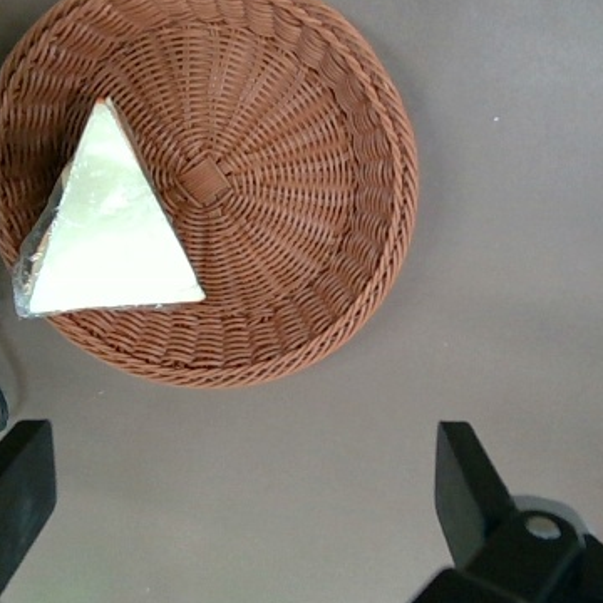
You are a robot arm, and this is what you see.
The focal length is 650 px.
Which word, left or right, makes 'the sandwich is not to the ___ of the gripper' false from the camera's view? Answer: left
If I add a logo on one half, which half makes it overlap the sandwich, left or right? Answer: left
